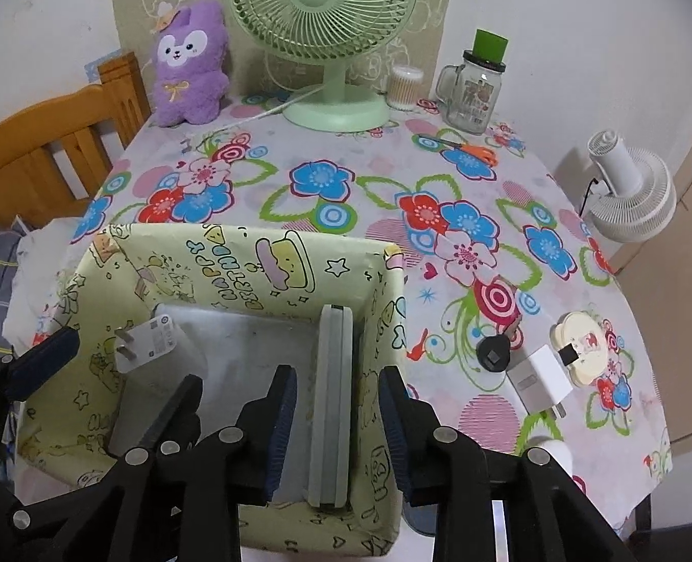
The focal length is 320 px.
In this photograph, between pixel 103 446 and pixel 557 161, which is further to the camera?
pixel 557 161

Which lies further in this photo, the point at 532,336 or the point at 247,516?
the point at 532,336

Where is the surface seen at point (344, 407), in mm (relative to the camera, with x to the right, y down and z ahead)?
(-1, 69, 163)

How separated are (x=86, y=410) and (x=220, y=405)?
3.87 inches

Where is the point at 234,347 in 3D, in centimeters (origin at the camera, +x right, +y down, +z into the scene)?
(-8.3, 4.9, 22.2)

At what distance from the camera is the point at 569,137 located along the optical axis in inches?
24.20

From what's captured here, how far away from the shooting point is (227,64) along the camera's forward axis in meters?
0.44

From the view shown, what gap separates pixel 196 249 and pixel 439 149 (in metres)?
0.38

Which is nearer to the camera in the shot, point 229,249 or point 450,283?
point 229,249

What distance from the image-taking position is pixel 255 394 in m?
0.20

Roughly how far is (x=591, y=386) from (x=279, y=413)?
1.006 ft

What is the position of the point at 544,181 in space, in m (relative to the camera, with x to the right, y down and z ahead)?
(0.322, -0.165, 0.420)

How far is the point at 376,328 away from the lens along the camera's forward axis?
0.526ft

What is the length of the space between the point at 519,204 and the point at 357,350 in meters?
0.32

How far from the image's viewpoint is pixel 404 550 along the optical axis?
15.2 cm

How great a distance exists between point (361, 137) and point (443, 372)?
0.34 meters

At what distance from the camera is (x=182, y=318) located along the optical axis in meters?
0.23

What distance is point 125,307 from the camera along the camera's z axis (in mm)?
186

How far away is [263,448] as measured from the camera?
7.0 cm

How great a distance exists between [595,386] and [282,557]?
0.32m

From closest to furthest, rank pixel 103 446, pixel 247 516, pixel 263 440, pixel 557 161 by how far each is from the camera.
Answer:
pixel 263 440, pixel 247 516, pixel 103 446, pixel 557 161

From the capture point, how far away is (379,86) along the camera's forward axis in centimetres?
52.5

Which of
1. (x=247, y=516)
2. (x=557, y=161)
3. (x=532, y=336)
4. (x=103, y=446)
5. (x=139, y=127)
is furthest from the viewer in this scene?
(x=557, y=161)
